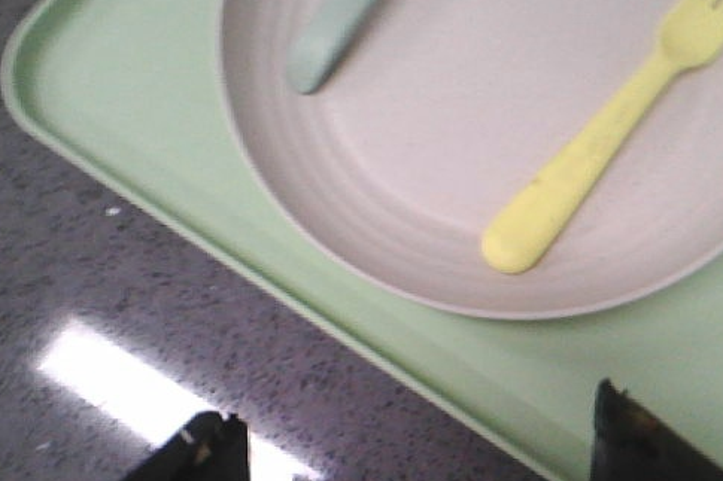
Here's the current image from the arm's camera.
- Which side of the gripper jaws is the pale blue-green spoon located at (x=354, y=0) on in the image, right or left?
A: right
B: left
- B
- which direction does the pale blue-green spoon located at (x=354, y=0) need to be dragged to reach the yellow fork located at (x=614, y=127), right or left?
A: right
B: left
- A
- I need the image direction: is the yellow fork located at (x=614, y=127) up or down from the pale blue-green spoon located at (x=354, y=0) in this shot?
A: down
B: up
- A
